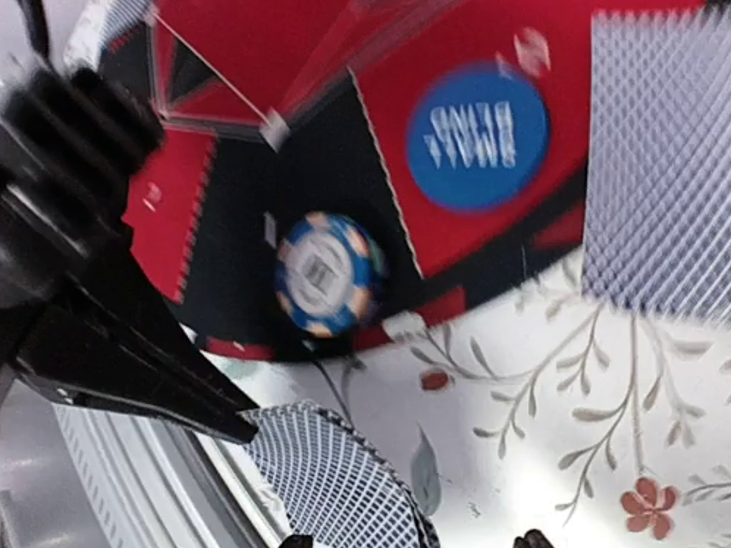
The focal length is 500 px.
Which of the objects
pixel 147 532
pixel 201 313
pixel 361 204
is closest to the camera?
pixel 361 204

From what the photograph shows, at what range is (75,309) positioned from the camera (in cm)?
13.5

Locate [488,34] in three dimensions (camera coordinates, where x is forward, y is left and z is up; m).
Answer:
(0.153, -0.040, 0.082)

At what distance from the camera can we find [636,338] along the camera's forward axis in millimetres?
121

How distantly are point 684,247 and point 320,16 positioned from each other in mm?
174

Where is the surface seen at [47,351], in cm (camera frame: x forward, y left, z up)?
(11.1, 8.3, -1.9)

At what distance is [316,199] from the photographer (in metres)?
0.191

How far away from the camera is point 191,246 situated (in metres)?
0.240

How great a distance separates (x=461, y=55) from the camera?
0.158 meters

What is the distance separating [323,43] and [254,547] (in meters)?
0.231

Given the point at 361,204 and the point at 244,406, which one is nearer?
the point at 244,406

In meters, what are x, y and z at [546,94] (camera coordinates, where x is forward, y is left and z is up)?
(0.140, -0.054, 0.055)

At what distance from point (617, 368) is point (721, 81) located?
87 mm

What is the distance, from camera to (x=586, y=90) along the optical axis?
13.2 cm

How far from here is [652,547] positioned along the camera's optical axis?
0.109 m

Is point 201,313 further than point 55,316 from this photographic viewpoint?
Yes

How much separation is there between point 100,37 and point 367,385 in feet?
1.353

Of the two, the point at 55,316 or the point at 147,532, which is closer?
the point at 55,316

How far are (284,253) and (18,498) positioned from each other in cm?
56.0

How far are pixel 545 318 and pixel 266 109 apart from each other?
0.499ft

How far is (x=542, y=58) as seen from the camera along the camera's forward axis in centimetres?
14.1

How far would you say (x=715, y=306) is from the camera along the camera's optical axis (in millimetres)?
108

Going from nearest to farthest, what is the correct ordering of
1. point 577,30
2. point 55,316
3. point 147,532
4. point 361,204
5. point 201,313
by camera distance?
1. point 55,316
2. point 577,30
3. point 361,204
4. point 201,313
5. point 147,532
